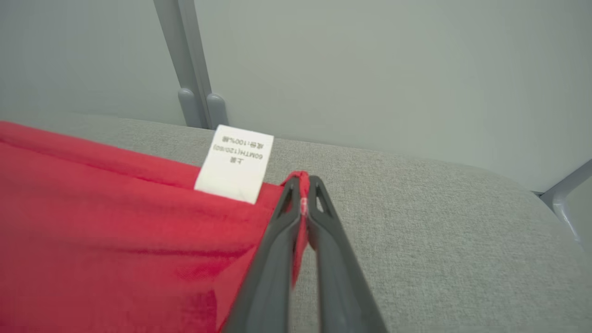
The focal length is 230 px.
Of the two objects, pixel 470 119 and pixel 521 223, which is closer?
pixel 521 223

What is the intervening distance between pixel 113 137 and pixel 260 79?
0.307 m

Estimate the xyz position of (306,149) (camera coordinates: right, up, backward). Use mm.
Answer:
(12, 19, -256)

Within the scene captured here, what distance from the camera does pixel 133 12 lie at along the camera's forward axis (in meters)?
0.408

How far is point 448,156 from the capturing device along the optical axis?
0.572 m

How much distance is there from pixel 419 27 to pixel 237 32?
317 millimetres

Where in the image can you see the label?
(235, 163)

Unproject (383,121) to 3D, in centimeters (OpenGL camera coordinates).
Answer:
(20.2, 10.4, -52.4)

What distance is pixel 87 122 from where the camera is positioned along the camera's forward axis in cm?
25.8

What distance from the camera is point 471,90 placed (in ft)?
1.482

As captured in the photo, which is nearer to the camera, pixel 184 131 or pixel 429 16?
pixel 184 131

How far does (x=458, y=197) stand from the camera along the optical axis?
0.750 ft

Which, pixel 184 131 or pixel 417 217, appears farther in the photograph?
pixel 184 131

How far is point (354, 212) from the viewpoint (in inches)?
7.75

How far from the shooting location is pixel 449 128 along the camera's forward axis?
52.2 cm

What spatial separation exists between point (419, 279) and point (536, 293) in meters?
0.099

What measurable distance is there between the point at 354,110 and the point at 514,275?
1.304 ft

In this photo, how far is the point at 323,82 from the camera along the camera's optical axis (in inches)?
18.46
